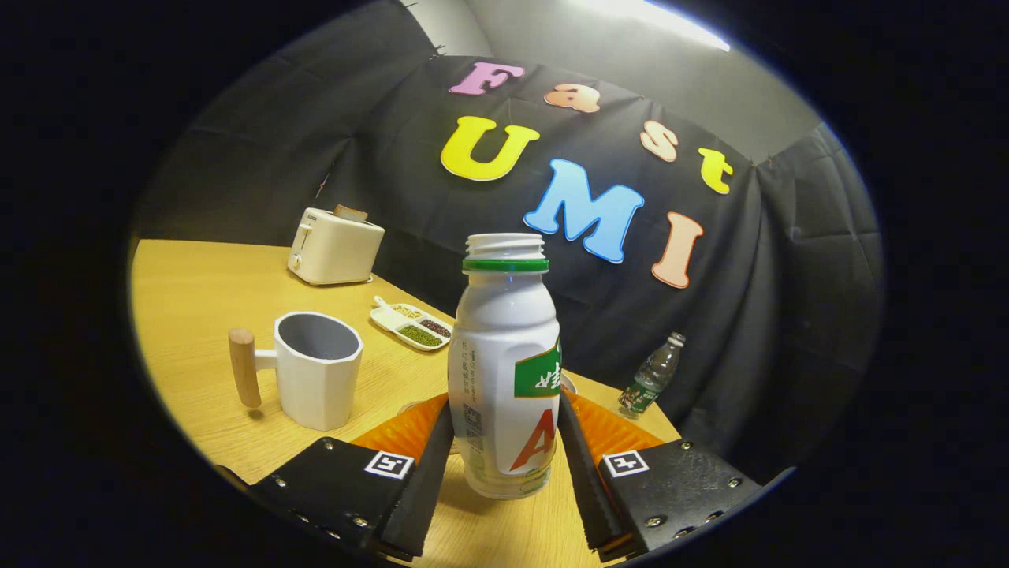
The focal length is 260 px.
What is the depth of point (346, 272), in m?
0.526
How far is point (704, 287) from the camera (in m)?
0.678
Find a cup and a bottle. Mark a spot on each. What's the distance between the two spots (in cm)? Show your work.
Cup: pixel (313, 387), depth ≈ 13.8 cm
Bottle: pixel (506, 332), depth ≈ 9.4 cm
Difference across the image ≈ 15.7 cm
Depth difference = 13.8 - 9.4 = 4.4 cm
Total distance = √(difference across the image² + depth difference²) = √(15.7² + 4.4²) = 16.3 cm
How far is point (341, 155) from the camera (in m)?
0.750
